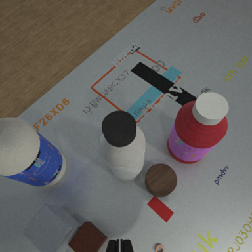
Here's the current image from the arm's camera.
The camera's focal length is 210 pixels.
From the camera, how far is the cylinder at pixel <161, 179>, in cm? The cylinder at pixel <161, 179> sits about 25.6 centimetres away.
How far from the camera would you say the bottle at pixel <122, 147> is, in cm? Estimated at 18.6 centimetres.
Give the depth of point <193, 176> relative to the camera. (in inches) Maybe 11.1 inches.
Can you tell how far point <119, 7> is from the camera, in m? The depth is 1.642 metres.
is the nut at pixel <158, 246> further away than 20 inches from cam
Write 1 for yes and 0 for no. 0
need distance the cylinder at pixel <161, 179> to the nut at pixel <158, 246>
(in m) roughly 0.078 metres
